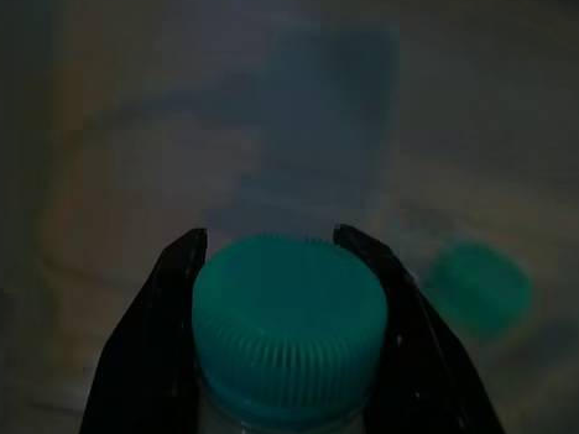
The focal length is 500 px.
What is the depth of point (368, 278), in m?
0.076
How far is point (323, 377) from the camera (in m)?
0.061
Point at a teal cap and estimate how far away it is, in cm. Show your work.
Pixel: (288, 312)
Edges: (193, 325), (383, 341)
Size in pixels = √((383 − 193)² + (341 − 325)²) = 191 px
Real size ≈ 2.6 cm
Distance from the camera = focal length × real size ÷ size in pixels = 500 × 2.6 ÷ 191 = 6.8 cm
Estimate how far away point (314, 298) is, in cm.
6.9
